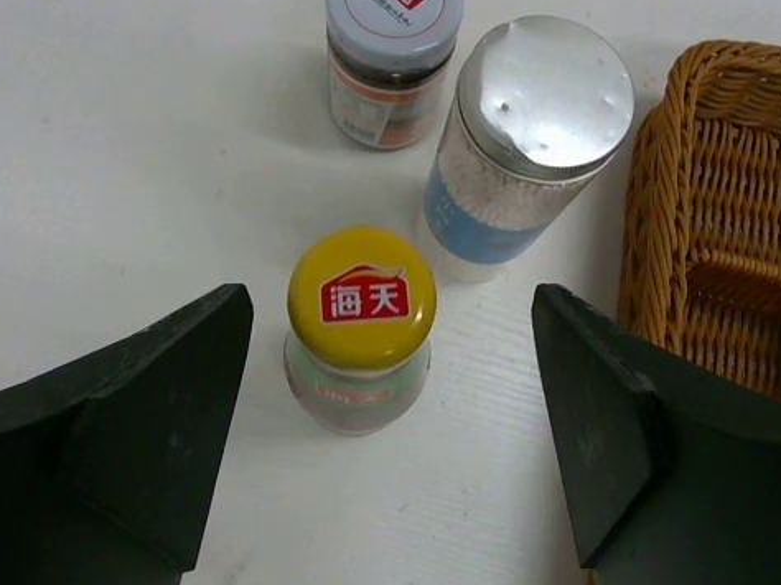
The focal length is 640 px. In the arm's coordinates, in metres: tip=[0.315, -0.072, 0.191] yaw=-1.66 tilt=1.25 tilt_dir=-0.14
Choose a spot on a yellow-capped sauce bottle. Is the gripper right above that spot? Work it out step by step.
Yellow-capped sauce bottle: pixel (360, 327)
Where the gripper would land: (381, 321)
Error right in the image ≈ -0.006 m
Error up in the image ≈ -0.002 m
Image right, in the arm's axes = (cos(yaw), sin(yaw)) = (cos(-1.66), sin(-1.66)) = (-0.089, -0.996)
Image up, in the arm's axes = (-sin(yaw), cos(yaw)) = (0.996, -0.089)
Move = error right × image right + error up × image up = -0.006 × (-0.089, -0.996) + (-0.002) × (0.996, -0.089) = (-0.001, 0.006) m
Target = tip + move = (0.315, -0.072) + (-0.001, 0.006) = (0.314, -0.066) m
Length of the move = √((-0.001)² + 0.006²) = 0.006 m
Lined up (within 0.02 m)? 0.006 < 0.02, so yes
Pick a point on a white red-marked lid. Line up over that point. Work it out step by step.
White red-marked lid: pixel (392, 43)
Where the gripper would land: (381, 321)
Error right in the image ≈ 0.009 m
Error up in the image ≈ 0.134 m
Image right, in the arm's axes = (cos(yaw), sin(yaw)) = (cos(-1.66), sin(-1.66)) = (-0.089, -0.996)
Image up, in the arm's axes = (-sin(yaw), cos(yaw)) = (0.996, -0.089)
Move = error right × image right + error up × image up = 0.009 × (-0.089, -0.996) + 0.134 × (0.996, -0.089) = (0.133, -0.021) m
Target = tip + move = (0.315, -0.072) + (0.133, -0.021) = (0.448, -0.093) m
Length of the move = √(0.133² + (-0.021)²) = 0.135 m
Lined up before moving (within 0.02 m)? 0.135 ≥ 0.02, so no
